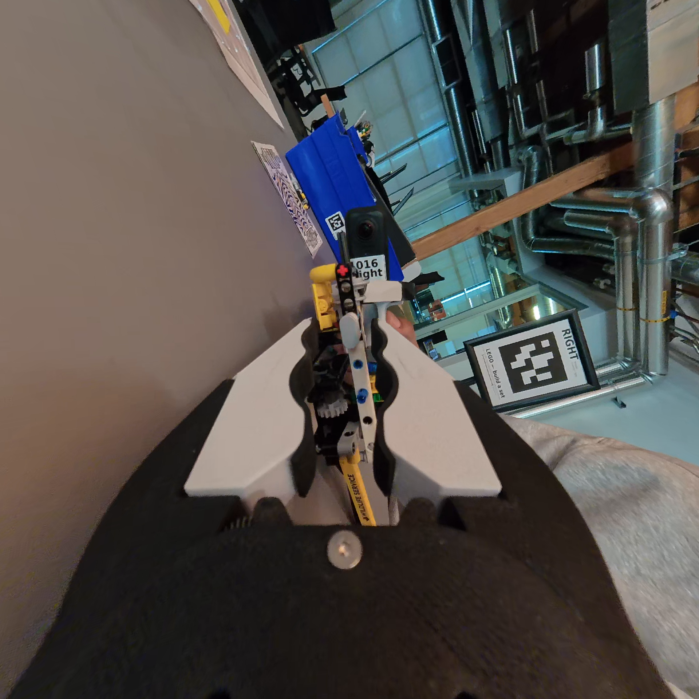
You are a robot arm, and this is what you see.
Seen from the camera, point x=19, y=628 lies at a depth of 62mm.
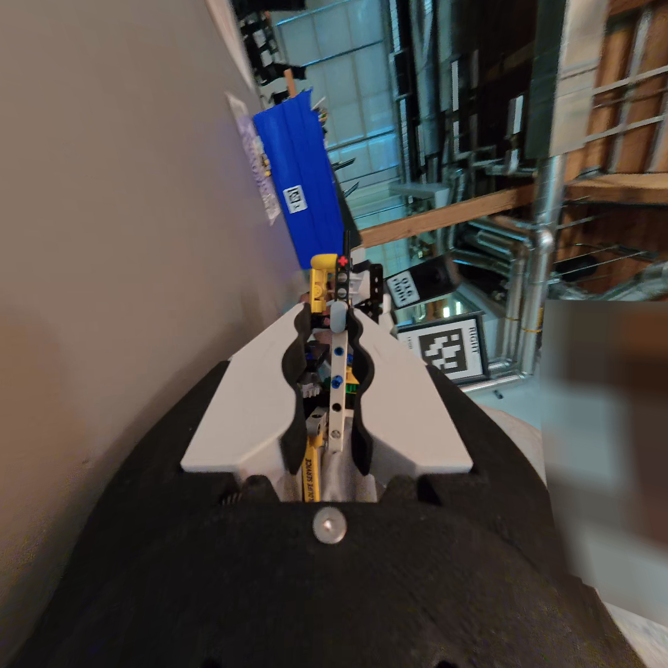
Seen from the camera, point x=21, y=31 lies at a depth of 83mm.
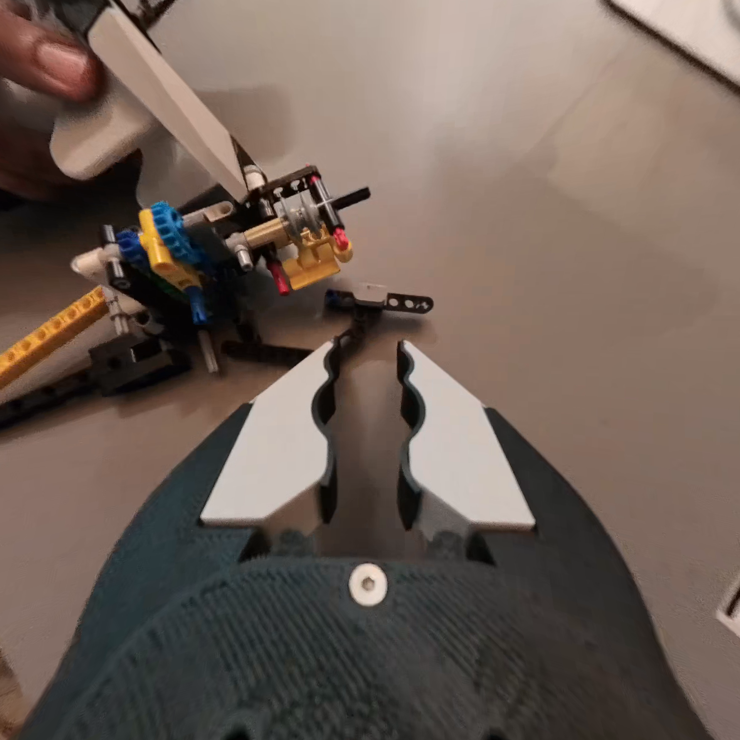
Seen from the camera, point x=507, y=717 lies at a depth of 38mm.
